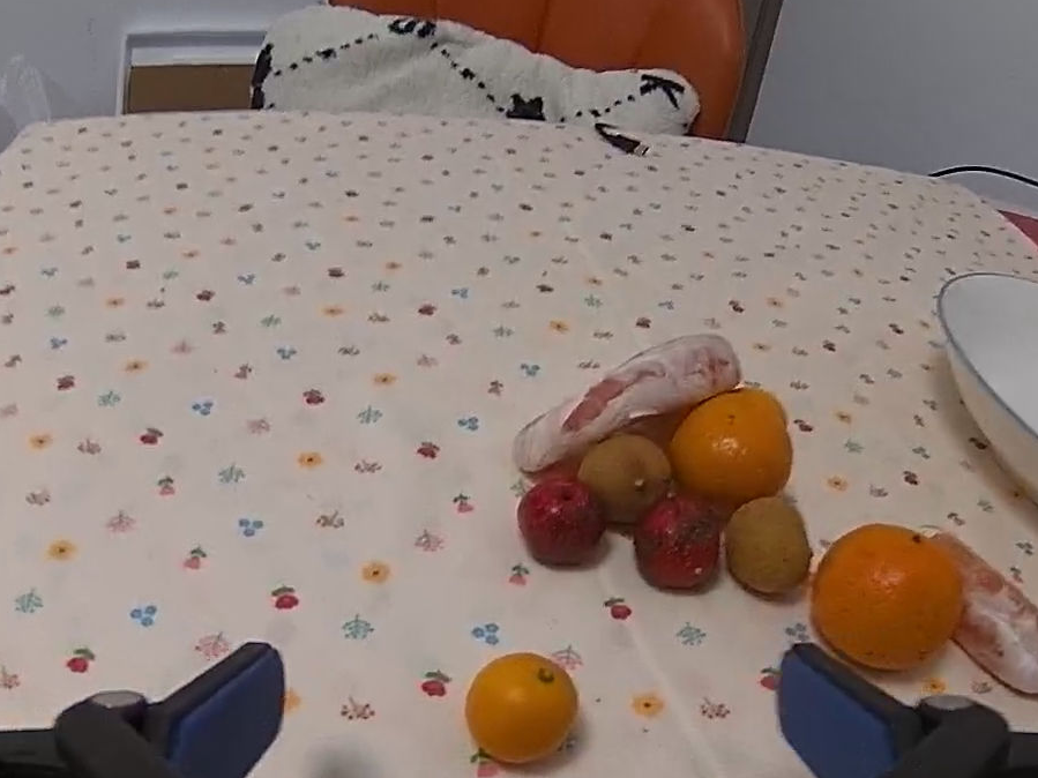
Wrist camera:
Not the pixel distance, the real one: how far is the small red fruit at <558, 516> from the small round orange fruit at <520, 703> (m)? ~0.064 m
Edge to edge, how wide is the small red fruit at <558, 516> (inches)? ~0.9 in
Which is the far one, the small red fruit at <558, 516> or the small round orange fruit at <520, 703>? the small red fruit
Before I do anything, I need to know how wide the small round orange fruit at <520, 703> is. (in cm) ~2.4 cm
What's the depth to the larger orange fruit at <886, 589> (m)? ~0.213 m
